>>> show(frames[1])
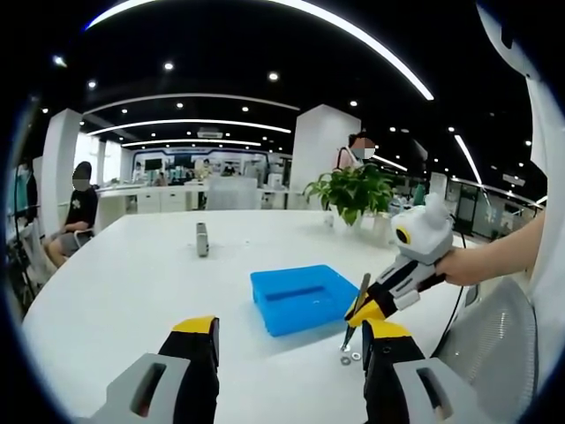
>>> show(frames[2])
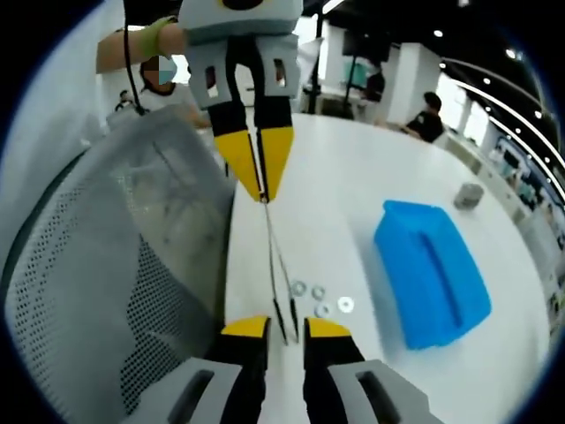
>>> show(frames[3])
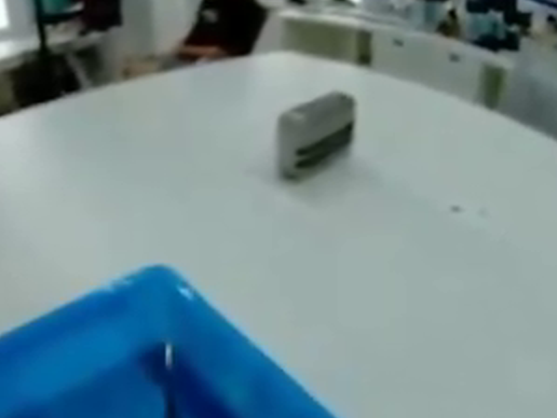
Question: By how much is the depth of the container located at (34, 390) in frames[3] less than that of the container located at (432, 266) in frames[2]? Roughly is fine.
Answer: 4 cm.

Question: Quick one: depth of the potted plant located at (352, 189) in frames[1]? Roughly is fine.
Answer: Approx. 70 cm.

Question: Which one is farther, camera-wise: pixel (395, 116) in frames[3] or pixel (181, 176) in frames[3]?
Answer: Pixel (395, 116) in frames[3].

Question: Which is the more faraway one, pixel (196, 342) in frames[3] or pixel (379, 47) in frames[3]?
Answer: Pixel (379, 47) in frames[3].

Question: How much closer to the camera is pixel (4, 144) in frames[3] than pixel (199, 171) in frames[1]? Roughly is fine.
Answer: 388 cm.

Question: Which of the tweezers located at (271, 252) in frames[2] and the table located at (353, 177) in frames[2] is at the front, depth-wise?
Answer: The tweezers.

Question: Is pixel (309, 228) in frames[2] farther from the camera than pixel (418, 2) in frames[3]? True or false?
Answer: False.

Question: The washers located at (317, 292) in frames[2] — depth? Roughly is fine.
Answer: Approx. 17 cm.

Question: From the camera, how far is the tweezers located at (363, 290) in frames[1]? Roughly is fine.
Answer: Approx. 22 cm.

